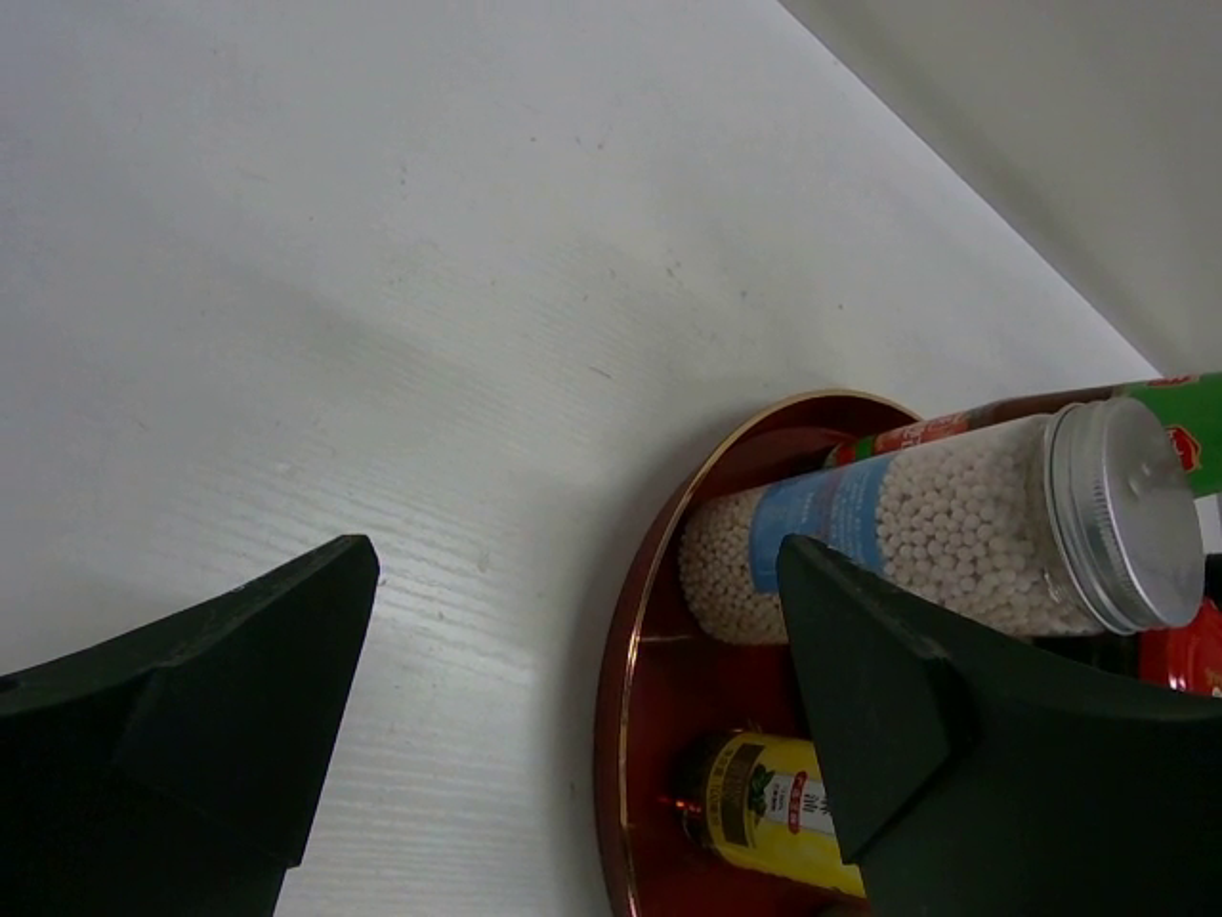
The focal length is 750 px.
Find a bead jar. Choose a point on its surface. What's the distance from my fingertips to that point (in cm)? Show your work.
Where the fingertips would meet: pixel (573, 552), depth ≈ 14.9 cm
Bead jar: pixel (1045, 524), depth ≈ 17.4 cm
Forward = object depth − fingertip depth = 17.4 − 14.9 = 2.5 cm
Right of the fingertips ≈ 11.1 cm
Down from the fingertips ≈ -0.4 cm
Total distance = √(forward² + right² + down²) = √(2.5² + 11.1² + (-0.4)²) = 11.4 cm
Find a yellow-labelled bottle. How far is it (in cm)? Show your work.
Location: (749, 791)
Edges: (761, 870), (796, 739)
Span in the image = √((796 − 761)² + (870 − 739)²) = 136 px
Physical span ≈ 4.2 cm
Distance = focal length × physical span ÷ span in the image = 750 × 4.2 ÷ 136 = 23.2 cm
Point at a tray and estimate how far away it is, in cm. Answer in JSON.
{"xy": [676, 686], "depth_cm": 27.1}
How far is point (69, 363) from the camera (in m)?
0.185
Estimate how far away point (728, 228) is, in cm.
34.7
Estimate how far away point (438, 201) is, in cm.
25.8
